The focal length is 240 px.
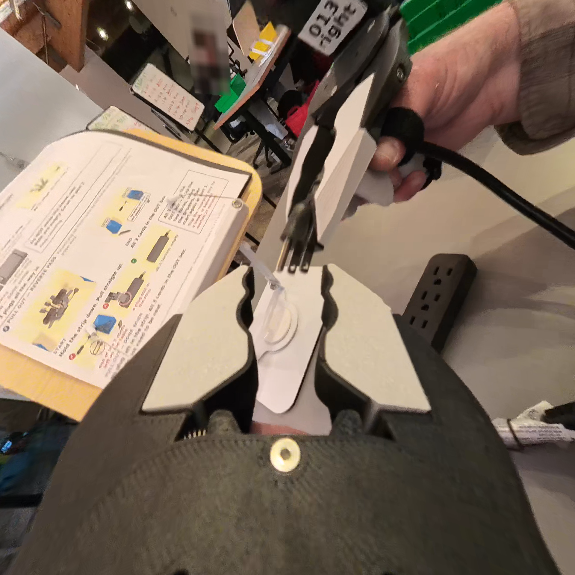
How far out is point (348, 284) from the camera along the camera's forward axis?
0.355 ft

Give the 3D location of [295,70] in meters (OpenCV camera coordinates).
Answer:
(0.094, -2.468, 2.744)

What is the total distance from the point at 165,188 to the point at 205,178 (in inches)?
2.08

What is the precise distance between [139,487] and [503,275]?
29.9 centimetres

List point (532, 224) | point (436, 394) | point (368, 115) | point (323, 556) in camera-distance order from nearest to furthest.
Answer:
point (323, 556) → point (436, 394) → point (368, 115) → point (532, 224)

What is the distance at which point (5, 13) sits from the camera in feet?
9.314

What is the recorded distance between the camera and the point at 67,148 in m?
0.341

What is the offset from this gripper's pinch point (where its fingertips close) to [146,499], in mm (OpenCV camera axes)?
(-25, 49, -99)

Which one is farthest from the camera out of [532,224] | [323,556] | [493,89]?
[532,224]

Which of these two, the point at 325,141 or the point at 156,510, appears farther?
the point at 325,141

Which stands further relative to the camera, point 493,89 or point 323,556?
point 493,89

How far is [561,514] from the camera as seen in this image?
0.152m

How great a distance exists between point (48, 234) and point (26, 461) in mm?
5728

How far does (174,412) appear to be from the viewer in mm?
61

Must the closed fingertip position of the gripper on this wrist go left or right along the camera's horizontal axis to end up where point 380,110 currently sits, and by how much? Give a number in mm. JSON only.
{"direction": "right", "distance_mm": 52}

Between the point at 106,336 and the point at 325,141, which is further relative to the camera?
the point at 106,336

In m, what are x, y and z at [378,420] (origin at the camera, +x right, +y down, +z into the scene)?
(0.023, 0.034, 0.061)

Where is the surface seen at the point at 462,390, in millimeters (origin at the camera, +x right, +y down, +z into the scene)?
(47, 28, 65)

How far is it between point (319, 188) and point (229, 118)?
2.633 metres

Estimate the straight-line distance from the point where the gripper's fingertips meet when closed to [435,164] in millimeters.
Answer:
167

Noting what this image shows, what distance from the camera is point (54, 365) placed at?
24.2 cm

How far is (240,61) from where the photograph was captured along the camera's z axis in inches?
110.76

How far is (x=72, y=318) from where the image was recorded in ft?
0.846

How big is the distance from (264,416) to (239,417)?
35 millimetres

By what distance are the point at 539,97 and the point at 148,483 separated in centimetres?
27.7

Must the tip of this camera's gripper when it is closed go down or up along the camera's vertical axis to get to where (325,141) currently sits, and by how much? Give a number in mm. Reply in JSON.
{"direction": "up", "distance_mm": 95}

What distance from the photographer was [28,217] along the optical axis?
0.301 m
